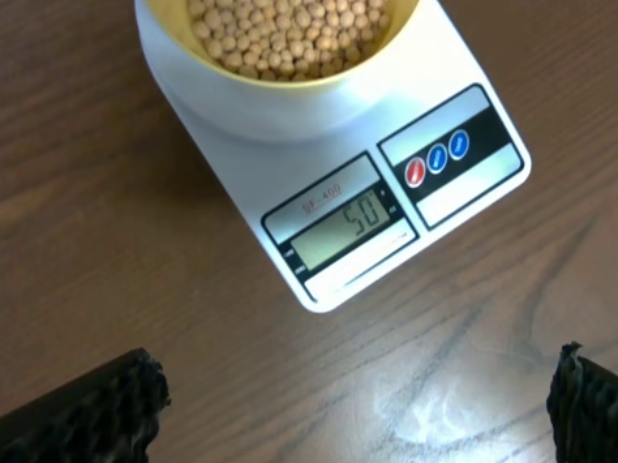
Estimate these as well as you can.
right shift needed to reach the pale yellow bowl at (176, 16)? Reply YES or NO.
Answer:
NO.
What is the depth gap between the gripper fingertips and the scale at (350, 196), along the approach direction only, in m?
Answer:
0.138 m.
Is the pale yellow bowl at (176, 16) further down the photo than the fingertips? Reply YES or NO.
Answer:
NO.
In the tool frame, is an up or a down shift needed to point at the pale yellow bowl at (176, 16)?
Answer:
Up.
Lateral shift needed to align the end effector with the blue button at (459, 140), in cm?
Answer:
Right by 5.4 cm.
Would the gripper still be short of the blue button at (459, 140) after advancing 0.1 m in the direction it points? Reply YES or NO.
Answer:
YES.
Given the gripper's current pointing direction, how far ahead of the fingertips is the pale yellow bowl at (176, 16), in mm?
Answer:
124 mm.
